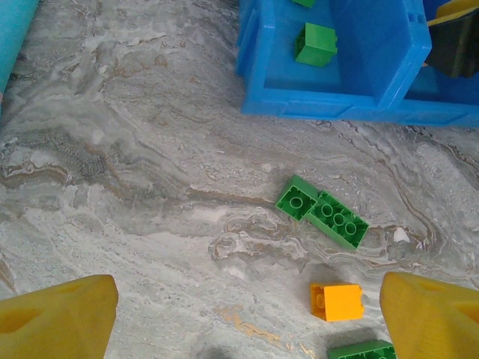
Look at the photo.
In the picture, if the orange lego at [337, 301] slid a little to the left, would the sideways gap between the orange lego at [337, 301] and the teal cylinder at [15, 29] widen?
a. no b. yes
a. no
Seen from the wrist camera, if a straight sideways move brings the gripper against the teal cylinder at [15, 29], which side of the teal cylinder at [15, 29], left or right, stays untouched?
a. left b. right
a. left
